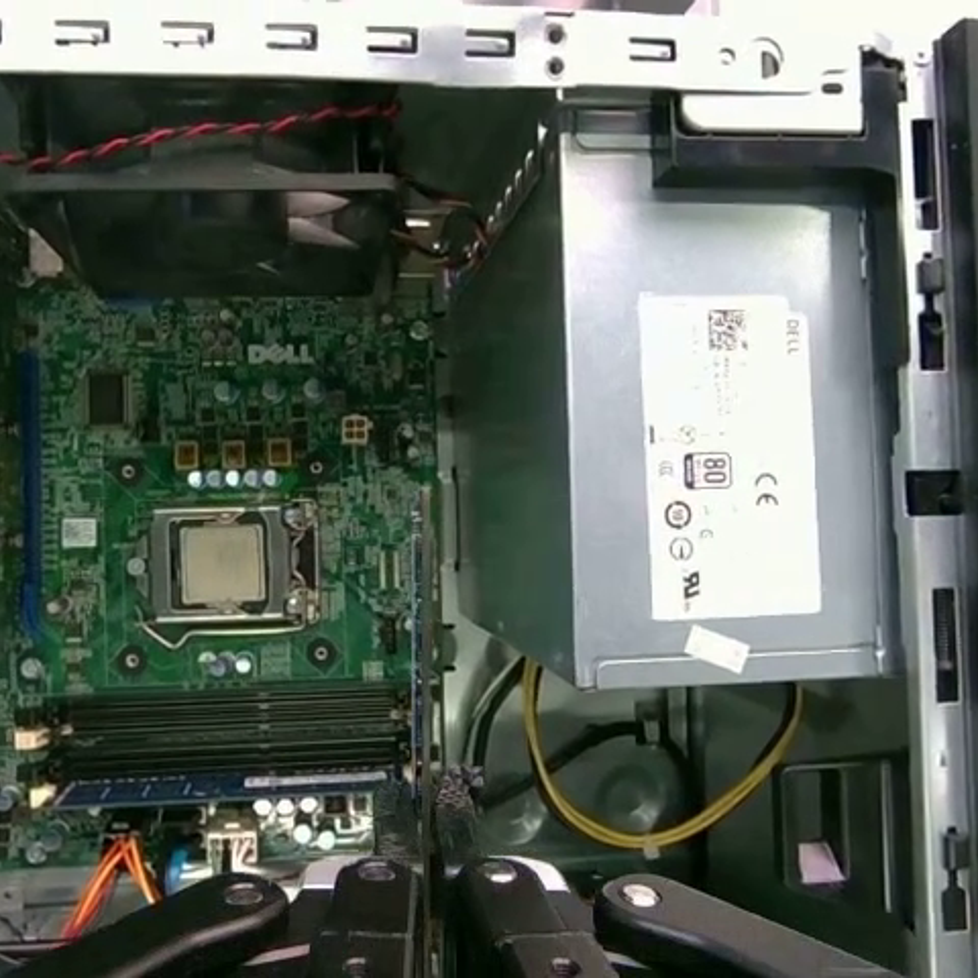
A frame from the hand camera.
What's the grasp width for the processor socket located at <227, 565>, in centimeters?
That'd be about 4.8 cm.
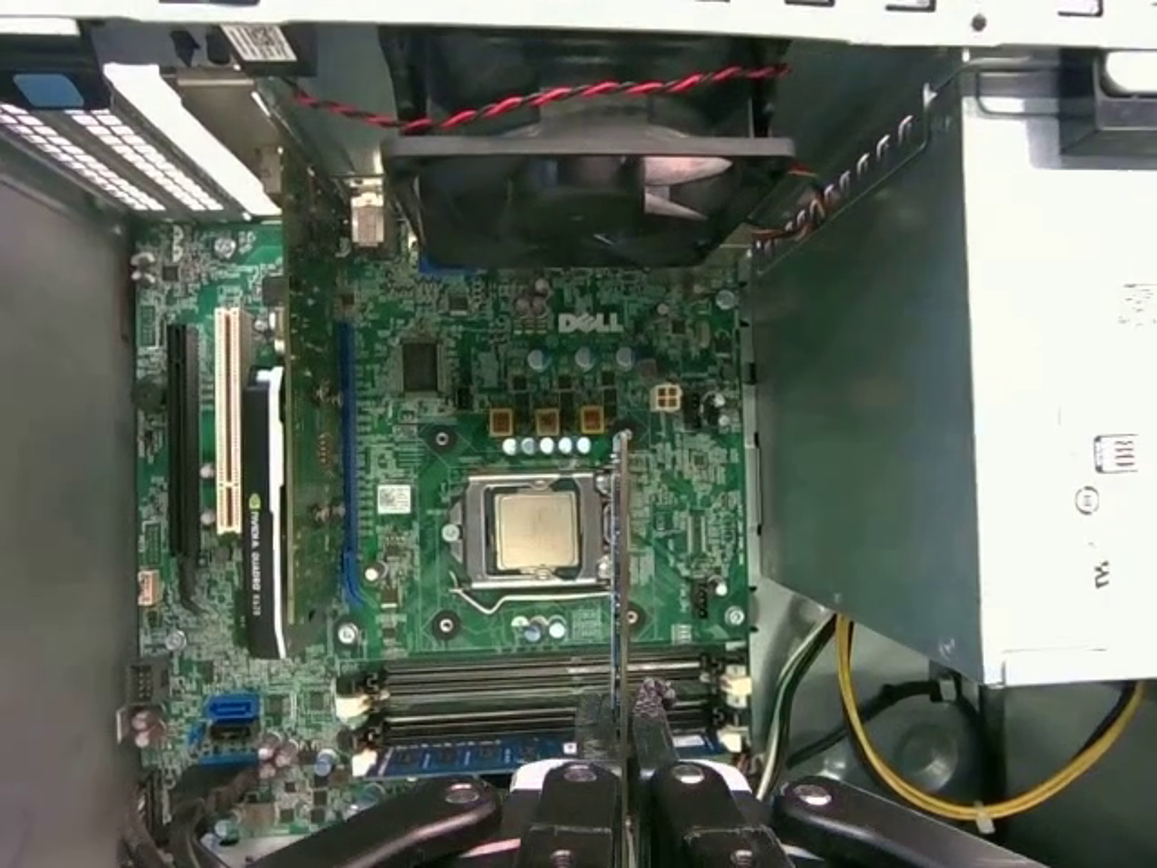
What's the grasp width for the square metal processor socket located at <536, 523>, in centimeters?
That'd be about 3.3 cm.
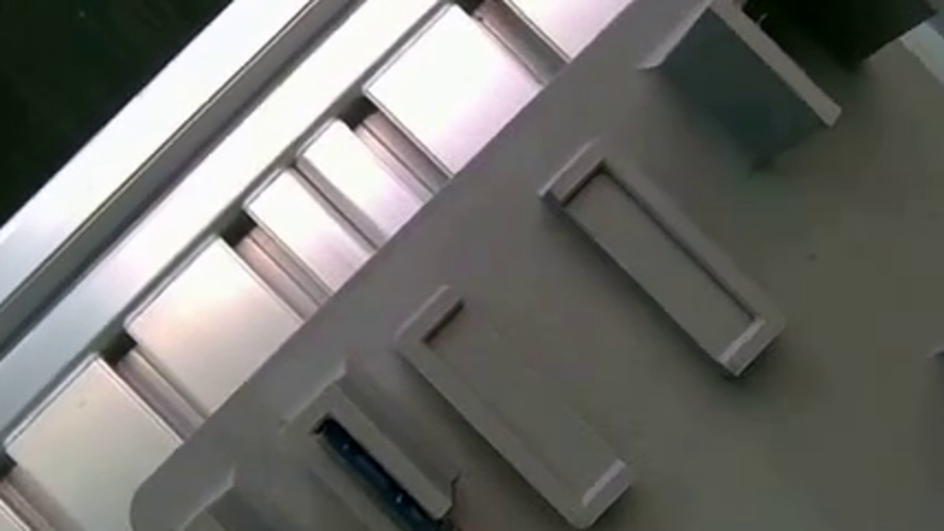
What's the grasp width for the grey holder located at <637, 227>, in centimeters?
That'd be about 1.8 cm.
